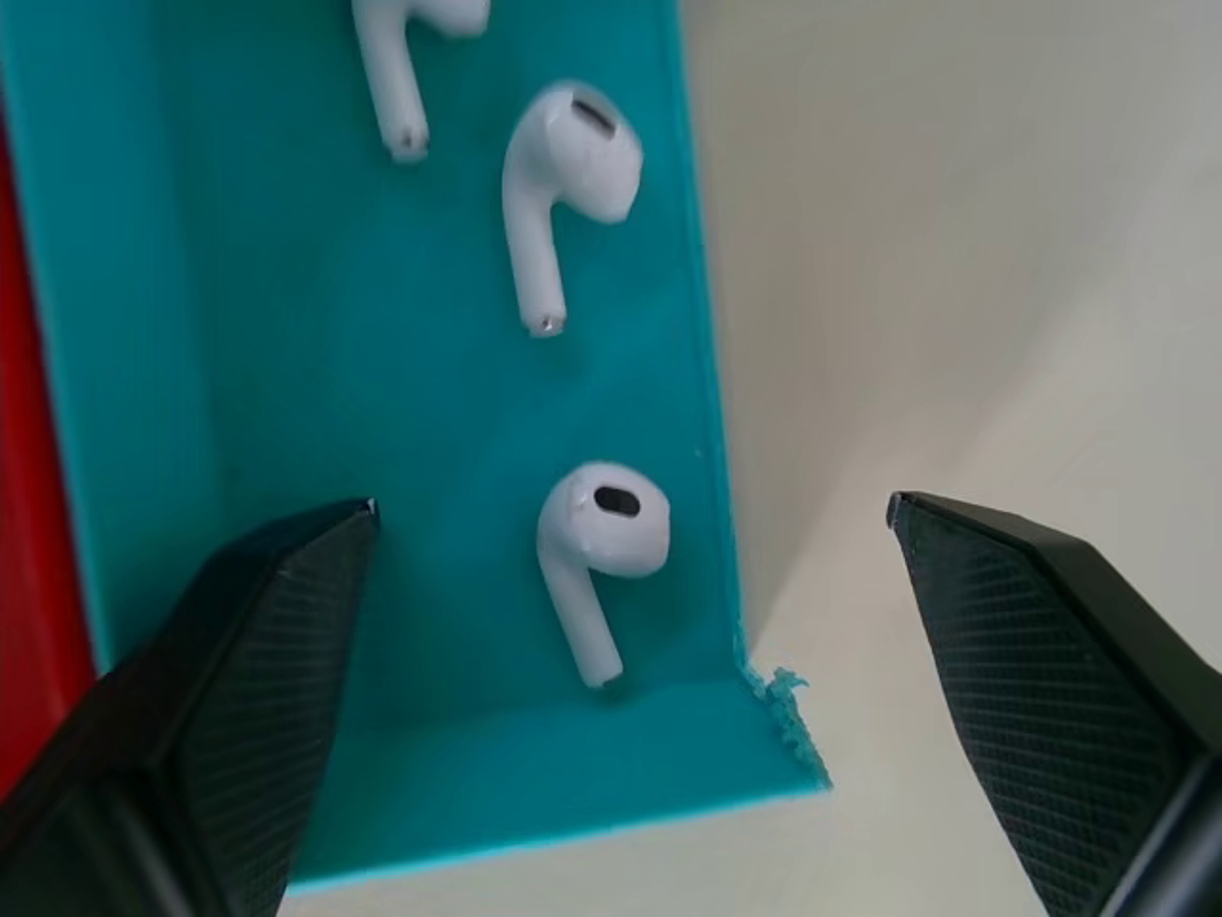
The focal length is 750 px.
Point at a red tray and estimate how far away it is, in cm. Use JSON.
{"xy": [44, 644], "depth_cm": 7.5}
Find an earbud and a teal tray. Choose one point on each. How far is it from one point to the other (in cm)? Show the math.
Earbud: pixel (604, 520), depth ≈ 10.3 cm
Teal tray: pixel (201, 220), depth ≈ 10.1 cm
Offset across the image ≈ 6.8 cm
Depth offset = 10.3 - 10.1 = 0.2 cm
Distance = √(offset across the image² + depth offset²) = √(6.8² + 0.2²) = 6.8 cm
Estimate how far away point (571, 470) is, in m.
0.111
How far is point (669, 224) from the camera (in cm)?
11.6
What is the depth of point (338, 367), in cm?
10.7
